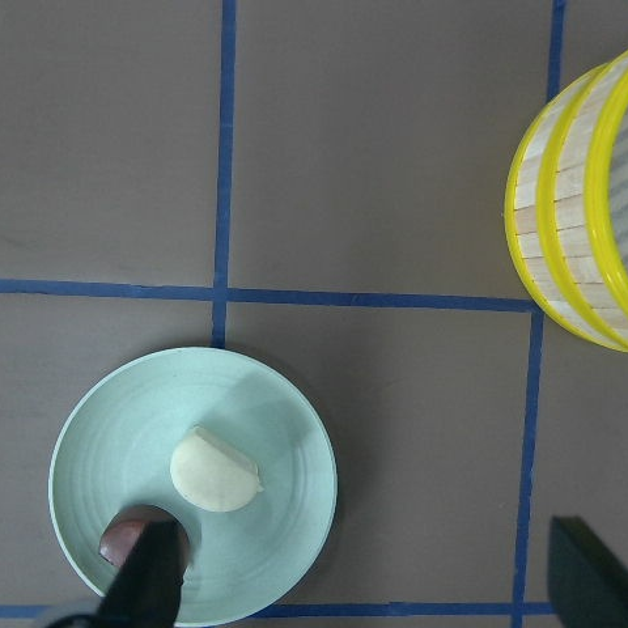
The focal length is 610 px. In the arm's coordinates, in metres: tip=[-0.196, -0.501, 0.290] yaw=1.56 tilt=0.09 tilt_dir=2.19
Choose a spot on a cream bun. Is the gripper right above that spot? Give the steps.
Cream bun: at (215, 472)
Going straight down, the gripper lands at: (299, 372)
Error right in the picture ~ -0.059 m
Error up in the picture ~ -0.062 m
Picture right, in the arm's axes = (cos(yaw), sin(yaw)) = (cos(1.56), sin(1.56)) = (0.011, 1.000)
Picture up, in the arm's axes = (-sin(yaw), cos(yaw)) = (-1.000, 0.011)
Move = error right * picture right + error up * picture up = -0.059 * (0.011, 1.000) + (-0.062) * (-1.000, 0.011) = (0.061, -0.060) m
Target = tip + move = (-0.196, -0.501) + (0.061, -0.060) = (-0.135, -0.561) m
Distance to move = sqrt(0.061**2 + (-0.060)**2) = 0.086 m
Lined up (within 0.02 m)? 0.086 >= 0.02, so no
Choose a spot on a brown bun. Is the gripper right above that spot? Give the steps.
Brown bun: at (123, 531)
Going straight down, the gripper lands at: (299, 372)
Error right in the picture ~ -0.122 m
Error up in the picture ~ -0.100 m
Picture right, in the arm's axes = (cos(yaw), sin(yaw)) = (cos(1.56), sin(1.56)) = (0.011, 1.000)
Picture up, in the arm's axes = (-sin(yaw), cos(yaw)) = (-1.000, 0.011)
Move = error right * picture right + error up * picture up = -0.122 * (0.011, 1.000) + (-0.100) * (-1.000, 0.011) = (0.099, -0.123) m
Target = tip + move = (-0.196, -0.501) + (0.099, -0.123) = (-0.097, -0.624) m
Distance to move = sqrt(0.099**2 + (-0.123)**2) = 0.158 m
Lined up (within 0.02 m)? 0.158 >= 0.02, so no
